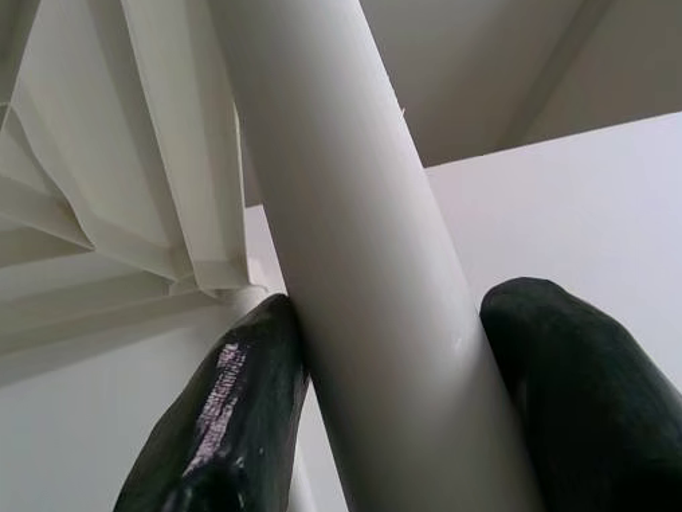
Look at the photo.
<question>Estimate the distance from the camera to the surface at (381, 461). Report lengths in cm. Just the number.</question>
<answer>7.4</answer>
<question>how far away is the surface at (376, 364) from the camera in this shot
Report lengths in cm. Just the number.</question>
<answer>7.7</answer>
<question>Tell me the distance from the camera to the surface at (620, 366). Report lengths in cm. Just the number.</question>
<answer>6.2</answer>
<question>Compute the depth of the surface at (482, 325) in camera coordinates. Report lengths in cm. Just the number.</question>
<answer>8.5</answer>
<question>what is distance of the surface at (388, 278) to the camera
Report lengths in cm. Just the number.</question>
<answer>8.2</answer>
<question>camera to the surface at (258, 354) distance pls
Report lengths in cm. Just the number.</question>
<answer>7.4</answer>
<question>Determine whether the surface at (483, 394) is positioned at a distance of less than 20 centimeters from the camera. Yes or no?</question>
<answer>yes</answer>
